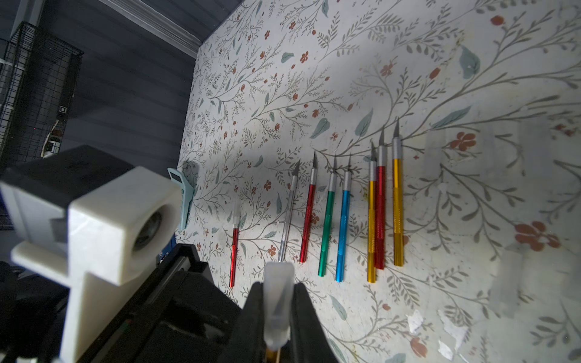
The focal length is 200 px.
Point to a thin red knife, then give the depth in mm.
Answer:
(233, 251), 357 mm

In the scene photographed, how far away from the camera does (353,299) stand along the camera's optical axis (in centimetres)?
21.1

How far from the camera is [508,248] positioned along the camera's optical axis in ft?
0.472

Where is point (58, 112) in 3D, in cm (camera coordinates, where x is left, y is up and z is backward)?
(45.2, 12.3, -41.2)

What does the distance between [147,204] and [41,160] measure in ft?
0.124

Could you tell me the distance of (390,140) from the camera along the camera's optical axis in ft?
0.694

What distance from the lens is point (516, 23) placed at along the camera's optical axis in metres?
0.159

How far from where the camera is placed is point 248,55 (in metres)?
0.448

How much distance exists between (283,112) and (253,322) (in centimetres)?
30.5

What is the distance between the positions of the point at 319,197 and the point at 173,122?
0.637 metres

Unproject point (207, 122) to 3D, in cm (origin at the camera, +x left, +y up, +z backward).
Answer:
(19.9, 14.1, -54.8)

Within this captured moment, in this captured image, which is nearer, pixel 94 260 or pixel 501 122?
pixel 94 260

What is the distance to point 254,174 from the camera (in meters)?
0.365

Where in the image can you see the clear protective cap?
(279, 283)

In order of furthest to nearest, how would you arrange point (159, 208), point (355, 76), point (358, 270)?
point (355, 76), point (358, 270), point (159, 208)

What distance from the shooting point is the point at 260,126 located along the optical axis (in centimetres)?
37.6

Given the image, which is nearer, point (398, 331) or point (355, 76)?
point (398, 331)

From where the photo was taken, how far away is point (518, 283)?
13.8cm

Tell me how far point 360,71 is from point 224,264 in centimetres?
36.8
